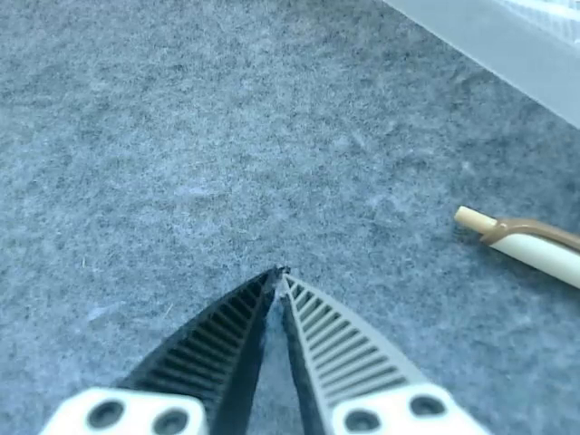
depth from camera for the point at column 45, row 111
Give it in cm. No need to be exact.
About 18 centimeters.
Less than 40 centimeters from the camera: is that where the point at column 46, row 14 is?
Yes.
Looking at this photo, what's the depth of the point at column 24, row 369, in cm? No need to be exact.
About 15 centimeters.
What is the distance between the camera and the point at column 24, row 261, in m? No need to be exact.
About 0.16 meters.
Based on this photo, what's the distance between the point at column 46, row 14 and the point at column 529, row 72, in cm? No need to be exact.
About 22 centimeters.
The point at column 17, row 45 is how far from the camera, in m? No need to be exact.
About 0.19 meters.
